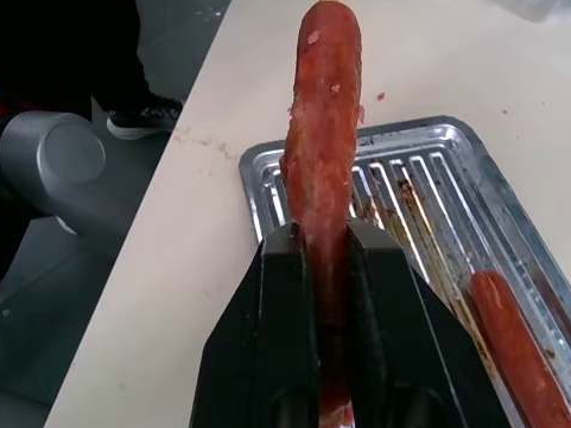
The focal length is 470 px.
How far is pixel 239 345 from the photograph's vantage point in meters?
0.064

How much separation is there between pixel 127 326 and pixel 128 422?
4.0 cm

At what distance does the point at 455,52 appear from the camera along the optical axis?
314 mm

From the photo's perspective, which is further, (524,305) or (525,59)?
(525,59)

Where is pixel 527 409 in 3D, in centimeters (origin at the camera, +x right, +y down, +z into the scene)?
(9.8, 7.9, 18.8)

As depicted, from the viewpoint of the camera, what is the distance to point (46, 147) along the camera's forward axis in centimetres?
37.3

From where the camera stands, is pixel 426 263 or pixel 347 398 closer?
pixel 347 398

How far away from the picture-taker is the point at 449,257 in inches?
8.99

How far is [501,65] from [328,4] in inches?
9.89

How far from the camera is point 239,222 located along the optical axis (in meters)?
0.242

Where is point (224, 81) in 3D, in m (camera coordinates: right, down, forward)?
(-0.038, -0.085, 0.295)

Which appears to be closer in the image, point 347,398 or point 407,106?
point 347,398

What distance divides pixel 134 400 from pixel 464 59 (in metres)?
0.282

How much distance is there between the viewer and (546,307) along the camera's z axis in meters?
0.214

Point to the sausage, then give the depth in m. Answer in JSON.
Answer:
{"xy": [321, 138], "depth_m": 0.092}

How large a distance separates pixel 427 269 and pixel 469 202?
0.155 ft

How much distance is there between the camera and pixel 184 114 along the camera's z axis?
280 millimetres

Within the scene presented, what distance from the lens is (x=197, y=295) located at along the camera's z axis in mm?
222
